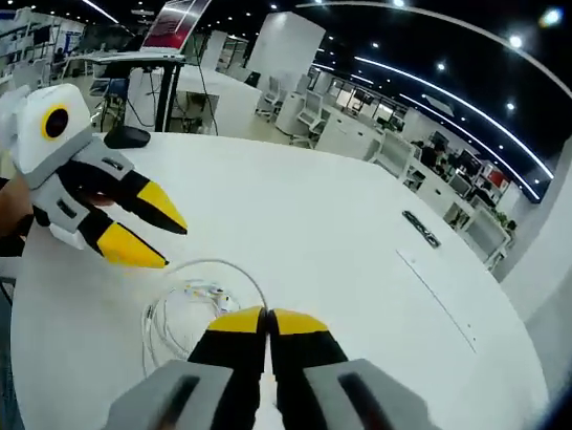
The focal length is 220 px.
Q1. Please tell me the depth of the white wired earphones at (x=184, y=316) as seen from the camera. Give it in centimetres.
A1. About 17.0 centimetres

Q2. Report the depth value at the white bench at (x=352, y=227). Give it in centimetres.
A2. About 44.4 centimetres

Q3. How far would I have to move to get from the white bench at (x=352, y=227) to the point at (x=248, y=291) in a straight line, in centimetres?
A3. About 28.6 centimetres

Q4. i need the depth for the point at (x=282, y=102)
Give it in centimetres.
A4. About 399.6 centimetres

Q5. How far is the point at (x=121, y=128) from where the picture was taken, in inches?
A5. About 13.0 inches

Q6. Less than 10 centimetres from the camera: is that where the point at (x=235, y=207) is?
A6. No

